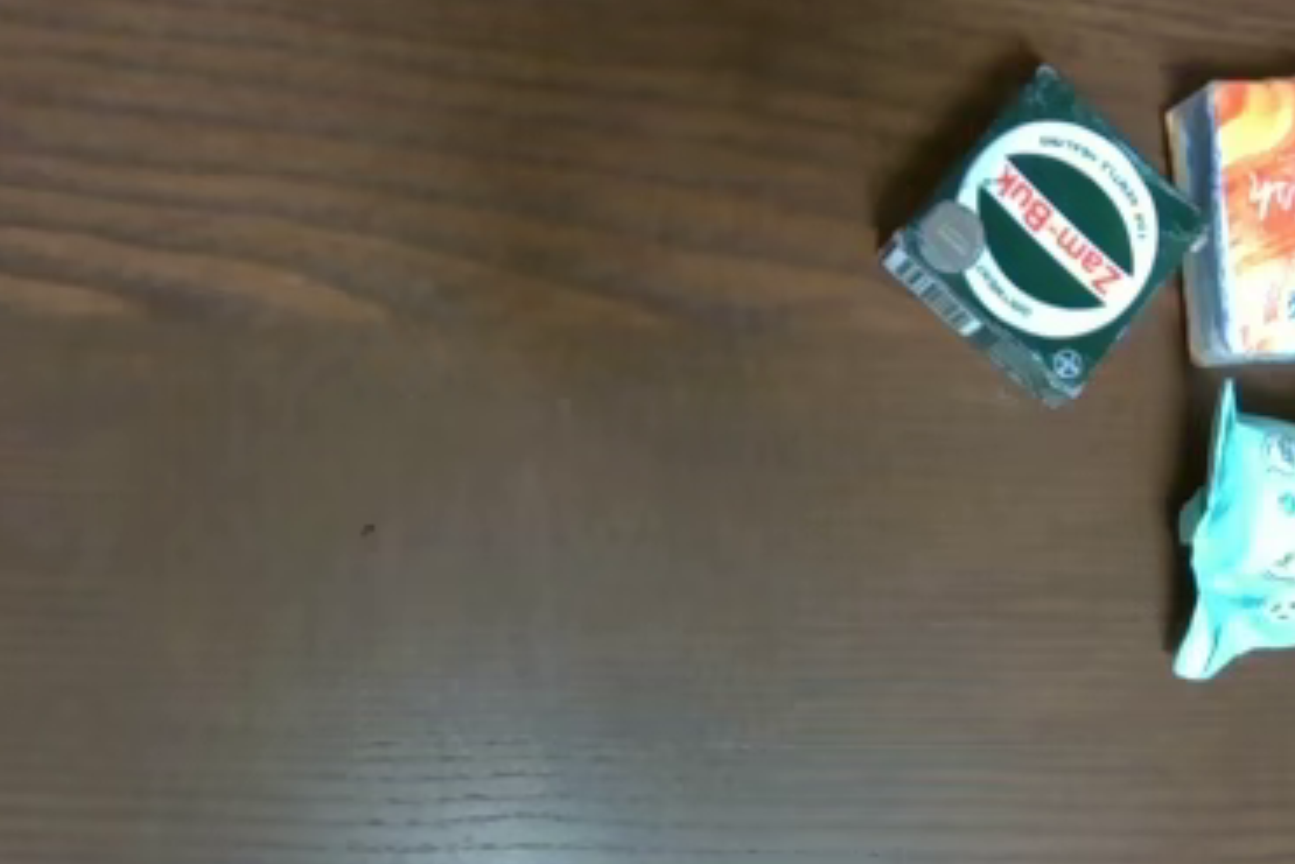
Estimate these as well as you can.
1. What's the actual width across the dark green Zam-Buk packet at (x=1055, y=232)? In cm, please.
Around 6.7 cm across.
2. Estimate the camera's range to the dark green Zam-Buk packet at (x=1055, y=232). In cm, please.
Somewhere near 29.8 cm.
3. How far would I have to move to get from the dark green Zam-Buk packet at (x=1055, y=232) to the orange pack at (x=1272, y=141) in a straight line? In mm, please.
Around 63 mm.
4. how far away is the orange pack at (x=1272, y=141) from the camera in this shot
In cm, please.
It's roughly 30.0 cm from the lens.
